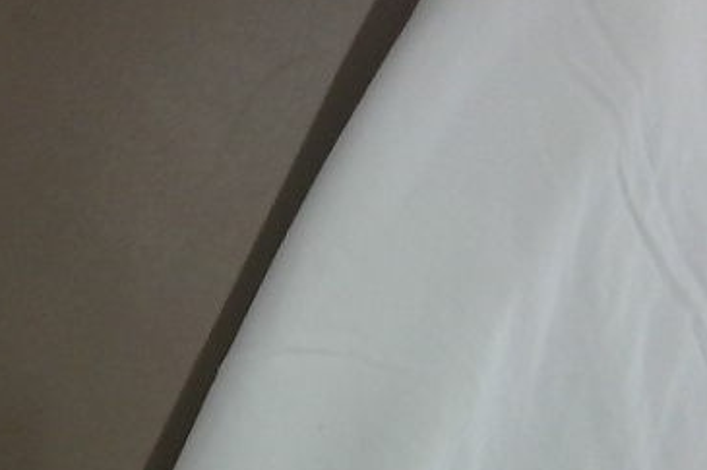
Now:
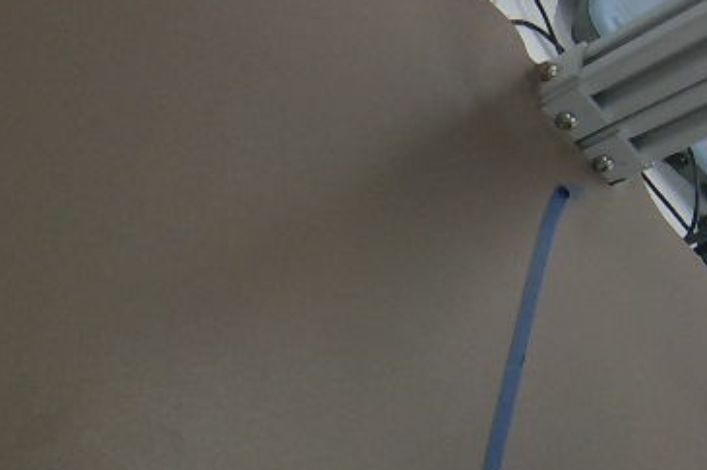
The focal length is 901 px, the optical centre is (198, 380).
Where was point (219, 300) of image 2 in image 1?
out of view
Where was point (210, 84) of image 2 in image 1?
out of view
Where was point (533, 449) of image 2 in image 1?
out of view
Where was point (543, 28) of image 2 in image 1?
out of view
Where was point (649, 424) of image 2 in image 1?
out of view
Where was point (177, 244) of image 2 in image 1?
out of view
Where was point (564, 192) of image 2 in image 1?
out of view
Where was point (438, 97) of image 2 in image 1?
out of view
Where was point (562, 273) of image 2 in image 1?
out of view
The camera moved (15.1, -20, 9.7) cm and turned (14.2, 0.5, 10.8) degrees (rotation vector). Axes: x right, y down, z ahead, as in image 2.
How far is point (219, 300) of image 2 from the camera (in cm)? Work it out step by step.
Same point in image 1: out of view, so can't triangulate
Depth ≈ 30.4 cm
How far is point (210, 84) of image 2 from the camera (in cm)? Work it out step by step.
Same point in image 1: out of view, so can't triangulate
Depth ≈ 32.6 cm
